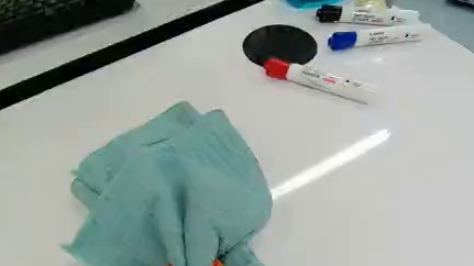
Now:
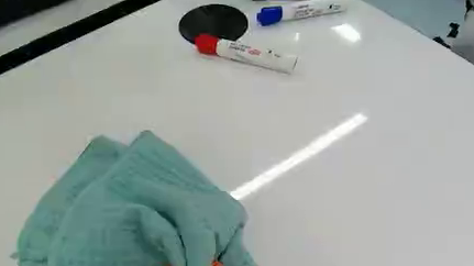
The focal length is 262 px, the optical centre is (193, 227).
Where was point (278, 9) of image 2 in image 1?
[352, 35]
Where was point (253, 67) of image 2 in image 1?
[327, 95]
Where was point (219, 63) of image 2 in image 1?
[289, 88]
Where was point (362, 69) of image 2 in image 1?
[444, 105]
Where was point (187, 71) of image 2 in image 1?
[255, 95]
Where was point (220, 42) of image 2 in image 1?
[291, 66]
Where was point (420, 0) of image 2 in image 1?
[457, 21]
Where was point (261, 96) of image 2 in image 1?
[336, 127]
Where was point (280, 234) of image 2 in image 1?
out of view
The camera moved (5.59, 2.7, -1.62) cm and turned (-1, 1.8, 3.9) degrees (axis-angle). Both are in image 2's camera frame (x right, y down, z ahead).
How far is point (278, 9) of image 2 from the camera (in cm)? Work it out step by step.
Match in image 1: (352, 35)
Lens distortion: small
With the camera's turn undone = (352, 35) rotated by (1, -1.8, -3.9) degrees = (330, 21)
Disparity in x = 330 - 278 = 52 px
Pixels from centre = 330 - 193 = 137 px
Depth = (focal length × move right - pixels from centre × move ahead) / disparity = (262 × 5.59 - 137 × (-1.62)) / 52 = (1464.58 - (-221.94)) / 52 = 1686.52 / 52 = 32.4 cm
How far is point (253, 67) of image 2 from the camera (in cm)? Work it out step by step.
Match in image 1: (327, 95)
Lens distortion: small
With the camera's turn undone = (327, 95) rotated by (1, -1.8, -3.9) degrees = (309, 83)
Disparity in x = 309 - 253 = 56 px
Pixels from centre = 309 - 193 = 116 px
Depth = (focal length × move right - pixels from centre × move ahead) / disparity = (262 × 5.59 - 116 × (-1.62)) / 56 = (1464.58 - (-187.92)) / 56 = 1652.5 / 56 = 29.5 cm
